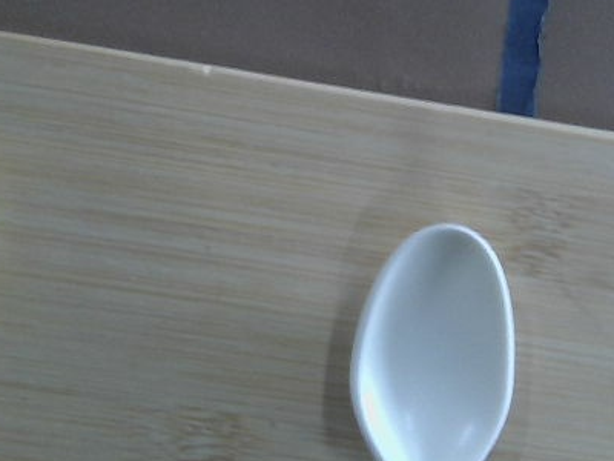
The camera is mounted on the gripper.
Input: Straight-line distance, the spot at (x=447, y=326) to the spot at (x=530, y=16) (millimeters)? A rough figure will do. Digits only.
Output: 79
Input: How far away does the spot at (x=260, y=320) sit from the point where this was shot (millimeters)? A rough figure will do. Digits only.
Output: 156
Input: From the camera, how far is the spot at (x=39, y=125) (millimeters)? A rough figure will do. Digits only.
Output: 156
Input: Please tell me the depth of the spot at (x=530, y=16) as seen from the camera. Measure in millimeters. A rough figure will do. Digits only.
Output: 169
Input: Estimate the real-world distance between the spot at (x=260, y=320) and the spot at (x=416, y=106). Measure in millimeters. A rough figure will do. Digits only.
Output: 58
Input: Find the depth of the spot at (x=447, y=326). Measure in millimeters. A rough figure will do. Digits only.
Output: 149
